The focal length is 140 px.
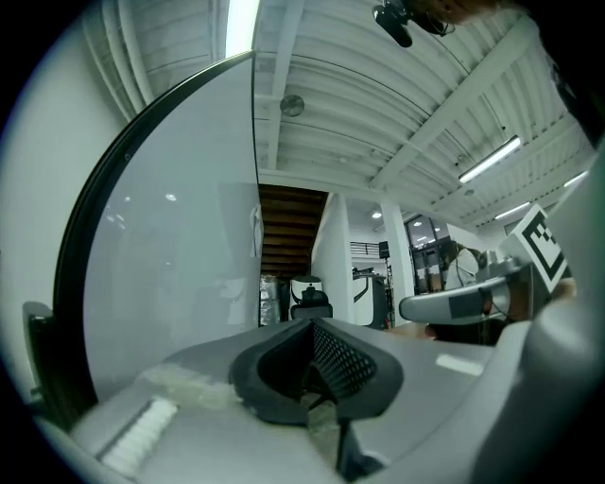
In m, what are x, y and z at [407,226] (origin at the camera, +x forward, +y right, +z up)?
(5.959, 4.980, 0.832)

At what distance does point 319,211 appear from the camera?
8.369ft

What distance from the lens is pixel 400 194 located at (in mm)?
2229

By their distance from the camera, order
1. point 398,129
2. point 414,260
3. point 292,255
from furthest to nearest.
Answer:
point 414,260
point 292,255
point 398,129

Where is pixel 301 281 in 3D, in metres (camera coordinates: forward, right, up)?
(2.370, -0.051, -0.638)

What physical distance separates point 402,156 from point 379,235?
5.492m

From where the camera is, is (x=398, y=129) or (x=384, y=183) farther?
(x=384, y=183)

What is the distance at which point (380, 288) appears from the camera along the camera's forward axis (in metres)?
2.087

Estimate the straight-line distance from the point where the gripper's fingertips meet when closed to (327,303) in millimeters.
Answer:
1512

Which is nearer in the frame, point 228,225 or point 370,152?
point 228,225

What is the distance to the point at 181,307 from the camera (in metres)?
0.183

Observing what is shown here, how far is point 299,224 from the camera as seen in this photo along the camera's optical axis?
2809 millimetres

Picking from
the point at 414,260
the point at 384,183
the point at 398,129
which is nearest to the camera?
the point at 398,129

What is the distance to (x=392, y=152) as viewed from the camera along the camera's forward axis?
1603mm

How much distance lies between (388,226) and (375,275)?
835mm

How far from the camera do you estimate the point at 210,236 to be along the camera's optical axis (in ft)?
0.954

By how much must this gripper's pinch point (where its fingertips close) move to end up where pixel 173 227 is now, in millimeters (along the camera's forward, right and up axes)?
(55, -198, 77)

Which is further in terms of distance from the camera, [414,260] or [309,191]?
[414,260]

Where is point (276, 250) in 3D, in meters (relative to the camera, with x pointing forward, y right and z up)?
(2.991, -0.585, -0.136)

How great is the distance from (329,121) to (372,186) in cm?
126.1

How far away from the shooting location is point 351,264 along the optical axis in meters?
1.928

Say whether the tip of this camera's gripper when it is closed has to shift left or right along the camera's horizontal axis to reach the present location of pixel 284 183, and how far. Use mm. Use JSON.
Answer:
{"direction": "left", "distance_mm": 296}

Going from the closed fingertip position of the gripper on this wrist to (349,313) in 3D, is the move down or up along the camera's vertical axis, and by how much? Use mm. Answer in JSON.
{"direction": "down", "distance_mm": 855}

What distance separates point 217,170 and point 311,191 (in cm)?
218.7

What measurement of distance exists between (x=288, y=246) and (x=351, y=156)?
2094 mm

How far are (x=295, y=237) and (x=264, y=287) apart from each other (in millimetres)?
1211

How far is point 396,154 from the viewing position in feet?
5.202
